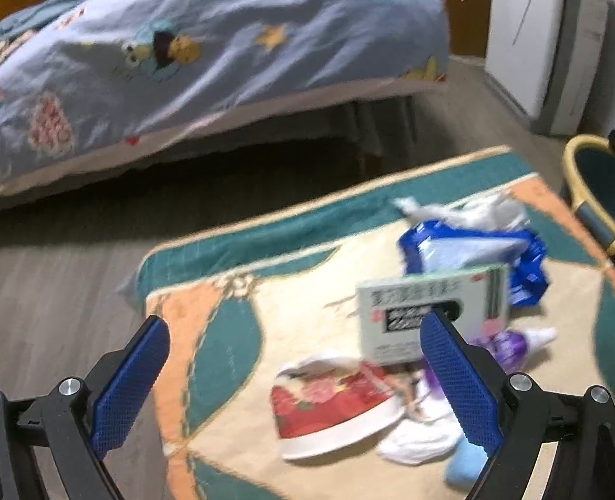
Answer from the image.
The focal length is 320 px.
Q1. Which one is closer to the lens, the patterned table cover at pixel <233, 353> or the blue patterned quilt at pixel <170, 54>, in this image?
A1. the patterned table cover

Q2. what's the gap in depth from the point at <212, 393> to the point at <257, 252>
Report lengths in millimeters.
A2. approximately 82 mm

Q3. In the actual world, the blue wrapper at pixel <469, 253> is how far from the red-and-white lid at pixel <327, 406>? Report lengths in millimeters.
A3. approximately 172 mm

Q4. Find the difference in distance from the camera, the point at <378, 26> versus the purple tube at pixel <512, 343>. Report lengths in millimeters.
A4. approximately 154 mm

